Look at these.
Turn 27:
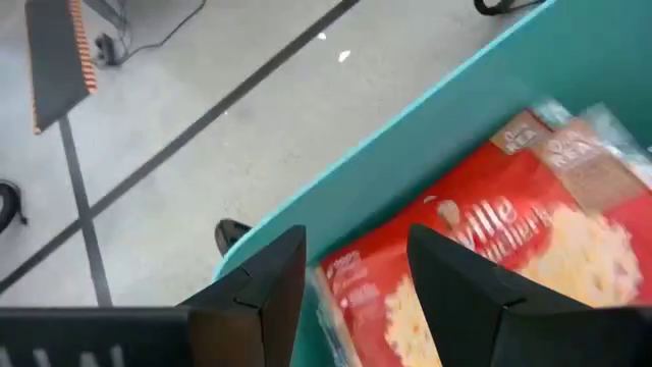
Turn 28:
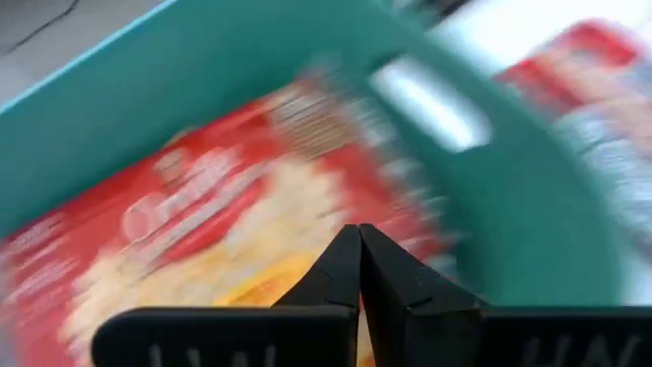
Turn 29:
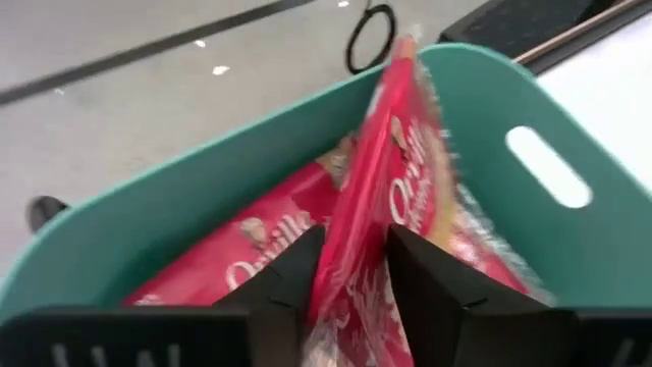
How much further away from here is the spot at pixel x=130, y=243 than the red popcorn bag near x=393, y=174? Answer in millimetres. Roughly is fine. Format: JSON {"estimate_mm": 34}
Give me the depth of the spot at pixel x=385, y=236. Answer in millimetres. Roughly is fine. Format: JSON {"estimate_mm": 108}
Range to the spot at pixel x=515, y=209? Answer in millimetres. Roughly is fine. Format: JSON {"estimate_mm": 235}
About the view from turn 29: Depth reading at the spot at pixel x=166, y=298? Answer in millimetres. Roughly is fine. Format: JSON {"estimate_mm": 154}
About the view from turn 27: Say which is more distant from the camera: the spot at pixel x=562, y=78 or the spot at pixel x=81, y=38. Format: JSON {"estimate": "spot at pixel x=81, y=38"}
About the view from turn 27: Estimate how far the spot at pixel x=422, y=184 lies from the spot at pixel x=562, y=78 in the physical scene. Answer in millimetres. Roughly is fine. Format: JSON {"estimate_mm": 96}
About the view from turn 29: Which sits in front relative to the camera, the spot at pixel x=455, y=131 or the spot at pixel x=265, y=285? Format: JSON {"estimate": "spot at pixel x=265, y=285"}
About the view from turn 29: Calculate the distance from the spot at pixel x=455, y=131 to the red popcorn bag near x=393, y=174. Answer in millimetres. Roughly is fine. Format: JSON {"estimate_mm": 150}
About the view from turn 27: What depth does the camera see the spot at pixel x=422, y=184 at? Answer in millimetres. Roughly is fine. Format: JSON {"estimate_mm": 202}
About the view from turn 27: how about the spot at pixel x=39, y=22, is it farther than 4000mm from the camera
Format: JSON {"estimate": false}
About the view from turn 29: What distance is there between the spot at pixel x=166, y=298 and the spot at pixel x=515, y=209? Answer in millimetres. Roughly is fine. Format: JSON {"estimate_mm": 228}
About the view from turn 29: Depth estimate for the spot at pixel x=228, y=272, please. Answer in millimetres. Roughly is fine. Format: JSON {"estimate_mm": 160}
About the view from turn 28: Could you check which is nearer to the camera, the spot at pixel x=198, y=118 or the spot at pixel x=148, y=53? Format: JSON {"estimate": "spot at pixel x=148, y=53"}
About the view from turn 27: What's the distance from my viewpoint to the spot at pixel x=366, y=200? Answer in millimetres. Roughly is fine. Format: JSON {"estimate_mm": 181}
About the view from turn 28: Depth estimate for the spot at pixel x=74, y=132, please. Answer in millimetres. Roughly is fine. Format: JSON {"estimate_mm": 142}
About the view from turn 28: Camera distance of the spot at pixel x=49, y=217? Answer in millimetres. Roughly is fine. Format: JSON {"estimate_mm": 164}
